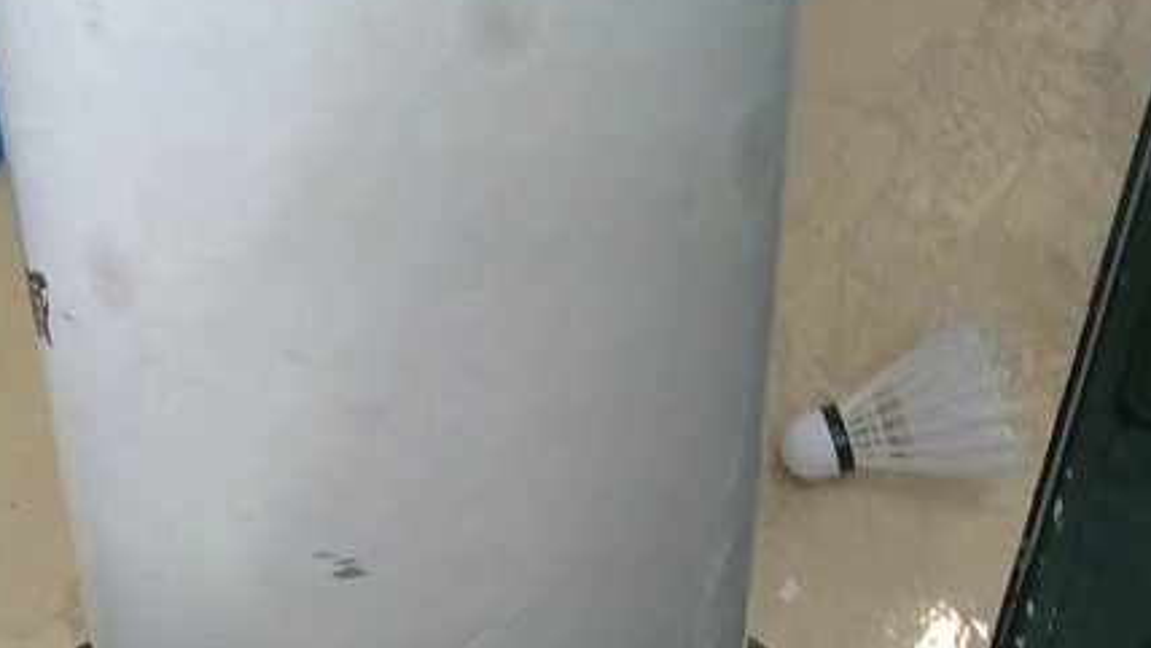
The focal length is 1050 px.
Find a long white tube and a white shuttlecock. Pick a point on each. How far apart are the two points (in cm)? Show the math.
Long white tube: pixel (396, 84), depth ≈ 6.1 cm
White shuttlecock: pixel (942, 415), depth ≈ 36.6 cm
Offset across the image ≈ 16.1 cm
Depth offset = 36.6 − 6.1 = 30.5 cm
Distance = √(offset across the image² + depth offset²) = √(16.1² + 30.5²) = 34.5 cm
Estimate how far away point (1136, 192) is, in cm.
45.2
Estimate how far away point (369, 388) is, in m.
0.067
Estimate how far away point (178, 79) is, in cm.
6.2
